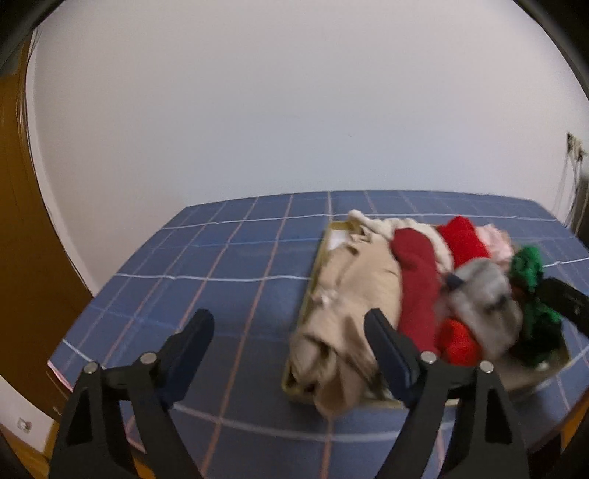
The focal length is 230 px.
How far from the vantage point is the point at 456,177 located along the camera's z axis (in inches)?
17.88

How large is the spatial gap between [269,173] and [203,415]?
0.511 metres

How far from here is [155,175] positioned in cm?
56.0

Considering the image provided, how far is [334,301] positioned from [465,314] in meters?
0.126

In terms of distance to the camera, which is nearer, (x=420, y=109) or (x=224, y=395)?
(x=224, y=395)

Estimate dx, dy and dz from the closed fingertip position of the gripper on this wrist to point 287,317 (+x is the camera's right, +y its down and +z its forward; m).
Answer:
(-0.003, 0.035, 0.107)

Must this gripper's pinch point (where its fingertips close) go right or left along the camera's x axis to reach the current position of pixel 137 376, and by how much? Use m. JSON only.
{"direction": "left", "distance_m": 0.051}

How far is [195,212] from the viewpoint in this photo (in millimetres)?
561

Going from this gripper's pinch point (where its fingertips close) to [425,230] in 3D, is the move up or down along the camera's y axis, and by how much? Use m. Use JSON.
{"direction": "up", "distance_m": 0.061}

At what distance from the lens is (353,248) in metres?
0.197

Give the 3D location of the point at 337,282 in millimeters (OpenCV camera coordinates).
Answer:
(38, 24, 179)

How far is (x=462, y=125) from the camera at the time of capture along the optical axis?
1.228 feet

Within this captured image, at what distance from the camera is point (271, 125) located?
0.466 metres

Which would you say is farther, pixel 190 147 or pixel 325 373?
pixel 190 147

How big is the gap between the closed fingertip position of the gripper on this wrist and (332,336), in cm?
3.1

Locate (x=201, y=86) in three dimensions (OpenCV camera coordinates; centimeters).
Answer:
(-21.6, -40.4, 41.4)

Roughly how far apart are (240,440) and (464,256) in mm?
297

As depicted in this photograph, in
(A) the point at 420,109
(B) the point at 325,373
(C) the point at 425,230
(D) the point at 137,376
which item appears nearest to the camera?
(D) the point at 137,376

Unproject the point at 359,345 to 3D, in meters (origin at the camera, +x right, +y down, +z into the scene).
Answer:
(0.043, 0.059, 0.130)

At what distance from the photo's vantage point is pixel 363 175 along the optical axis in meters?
0.505

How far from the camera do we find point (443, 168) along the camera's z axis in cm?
45.2

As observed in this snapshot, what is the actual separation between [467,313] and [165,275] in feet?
1.337

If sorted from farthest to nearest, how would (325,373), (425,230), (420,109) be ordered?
1. (420,109)
2. (425,230)
3. (325,373)

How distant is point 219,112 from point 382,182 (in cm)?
43.2

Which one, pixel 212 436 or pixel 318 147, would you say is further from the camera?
pixel 318 147

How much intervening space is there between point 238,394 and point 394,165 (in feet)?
1.775

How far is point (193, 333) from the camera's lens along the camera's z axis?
0.270 ft
